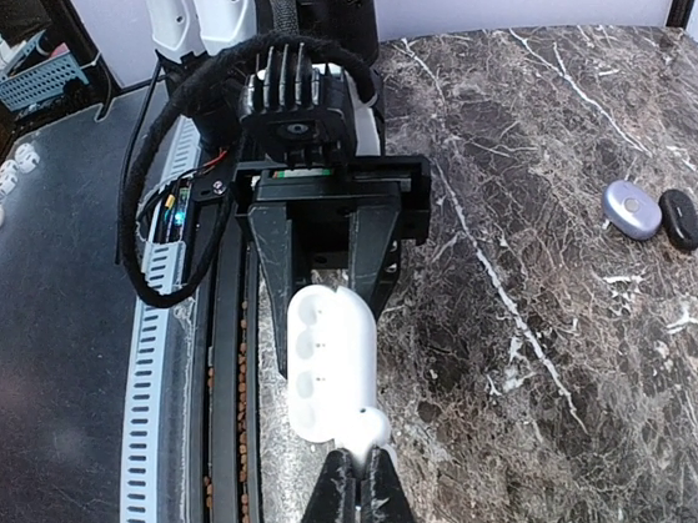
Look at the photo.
The spot at pixel (219, 435) sits thirty-one centimetres from the camera.
Between the spot at pixel (135, 33) and the spot at pixel (485, 357), the one lying at greater depth is the spot at pixel (135, 33).
The spot at pixel (236, 413) lies at a distance from the spot at pixel (260, 313) of about nine centimetres.
The z-distance from the camera to the spot at pixel (468, 26) is fifty-nine centimetres.
In this image, the depth of the spot at pixel (251, 362) is roughly thirty-four centimetres.
